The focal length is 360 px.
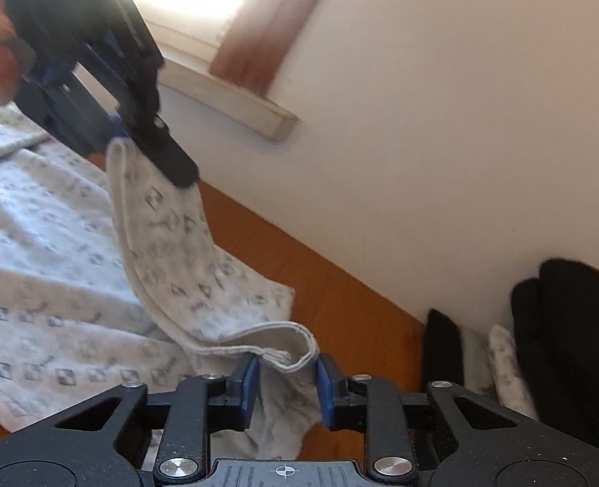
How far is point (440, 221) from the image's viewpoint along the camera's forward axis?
0.330 metres

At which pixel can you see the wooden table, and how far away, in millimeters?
(357, 309), 293 millimeters

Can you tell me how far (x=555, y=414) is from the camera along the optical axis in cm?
19.1

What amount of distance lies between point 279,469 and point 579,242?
0.375 metres

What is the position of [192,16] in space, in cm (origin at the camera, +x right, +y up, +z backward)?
(-14.5, 32.5, -42.8)

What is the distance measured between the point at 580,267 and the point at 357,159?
235mm

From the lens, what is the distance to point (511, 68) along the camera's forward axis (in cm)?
26.7

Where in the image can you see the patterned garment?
(35, 280)

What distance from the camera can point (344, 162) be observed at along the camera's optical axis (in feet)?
1.113

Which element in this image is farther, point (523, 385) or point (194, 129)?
point (194, 129)

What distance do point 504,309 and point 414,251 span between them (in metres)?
0.117

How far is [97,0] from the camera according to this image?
11.6cm

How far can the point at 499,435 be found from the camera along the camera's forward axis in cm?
5.9

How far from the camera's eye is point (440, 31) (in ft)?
0.905

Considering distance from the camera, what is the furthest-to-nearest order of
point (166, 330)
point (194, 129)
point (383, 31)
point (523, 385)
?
point (194, 129)
point (383, 31)
point (523, 385)
point (166, 330)

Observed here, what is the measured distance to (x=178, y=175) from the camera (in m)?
0.201

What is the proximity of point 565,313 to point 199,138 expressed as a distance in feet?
1.289

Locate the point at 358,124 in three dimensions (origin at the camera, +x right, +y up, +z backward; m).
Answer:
(0.055, 0.111, -0.325)

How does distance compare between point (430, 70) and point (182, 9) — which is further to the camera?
point (182, 9)
